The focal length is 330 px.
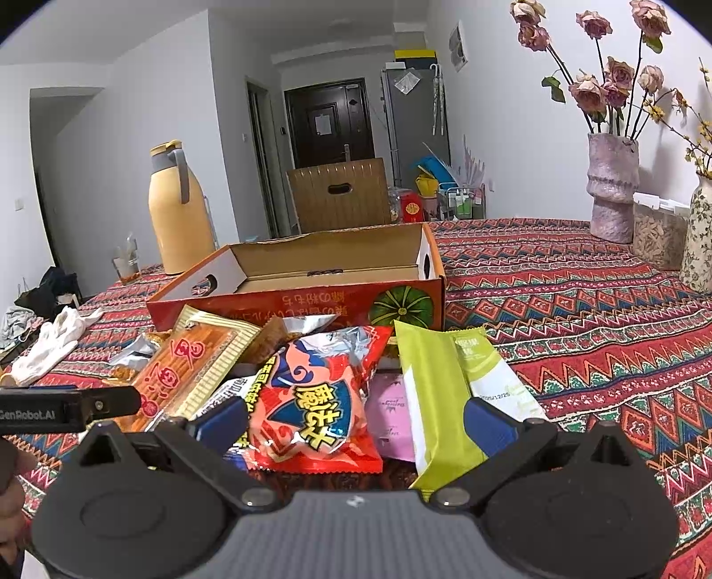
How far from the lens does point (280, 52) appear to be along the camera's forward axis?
11.372 ft

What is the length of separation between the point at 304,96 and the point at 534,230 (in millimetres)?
4737

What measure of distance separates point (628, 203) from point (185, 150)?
3.16 m

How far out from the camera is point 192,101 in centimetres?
219.6

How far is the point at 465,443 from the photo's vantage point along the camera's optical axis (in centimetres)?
16.5

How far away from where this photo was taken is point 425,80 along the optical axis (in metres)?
2.44

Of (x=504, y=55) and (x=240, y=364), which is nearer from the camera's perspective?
(x=240, y=364)

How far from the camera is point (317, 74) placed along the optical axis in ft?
12.48

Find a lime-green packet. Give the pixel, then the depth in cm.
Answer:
(441, 397), 19.4 cm

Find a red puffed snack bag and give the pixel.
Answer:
(316, 401)

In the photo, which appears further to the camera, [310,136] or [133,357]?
[310,136]

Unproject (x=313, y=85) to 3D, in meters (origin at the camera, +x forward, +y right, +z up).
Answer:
(3.910, -0.640, 3.441)

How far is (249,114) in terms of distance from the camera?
9.896 feet

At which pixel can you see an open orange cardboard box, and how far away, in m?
[312,294], 0.293 m

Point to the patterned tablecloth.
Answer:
(579, 312)

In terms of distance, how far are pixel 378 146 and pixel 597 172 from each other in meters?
4.47

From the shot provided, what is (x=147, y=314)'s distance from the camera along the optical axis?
1.606ft

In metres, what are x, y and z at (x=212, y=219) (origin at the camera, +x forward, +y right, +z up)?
(2.748, -1.336, 0.939)

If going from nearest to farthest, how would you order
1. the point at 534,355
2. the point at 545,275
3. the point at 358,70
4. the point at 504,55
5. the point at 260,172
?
the point at 534,355 < the point at 545,275 < the point at 504,55 < the point at 260,172 < the point at 358,70

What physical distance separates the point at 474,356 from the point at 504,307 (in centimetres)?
13.5

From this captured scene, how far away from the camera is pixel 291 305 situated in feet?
0.99
